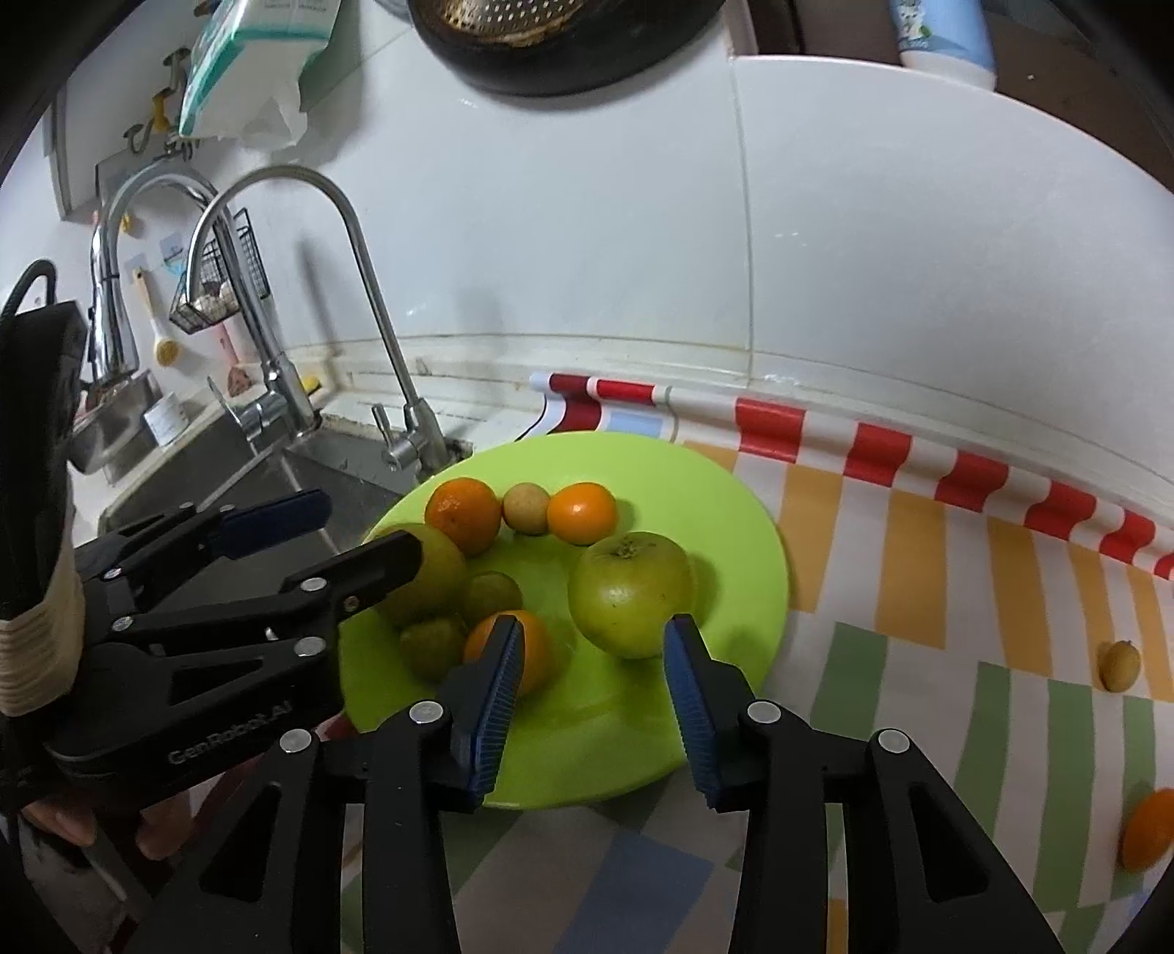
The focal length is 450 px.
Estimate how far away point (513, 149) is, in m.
0.237
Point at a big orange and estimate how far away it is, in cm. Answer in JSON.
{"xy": [540, 657], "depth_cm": 16.4}
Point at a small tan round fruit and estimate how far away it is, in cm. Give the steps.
Location: (523, 505)
Opposite edges: (523, 533), (527, 483)
Size in pixels = sqrt((527 - 523)^2 + (533 - 483)^2) = 50 px
Actual size ≈ 2.7 cm
Depth = focal length * actual size / size in pixels = 450 * 2.7 / 50 = 24.3 cm
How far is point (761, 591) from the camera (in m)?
0.180
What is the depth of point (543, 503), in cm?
23.6
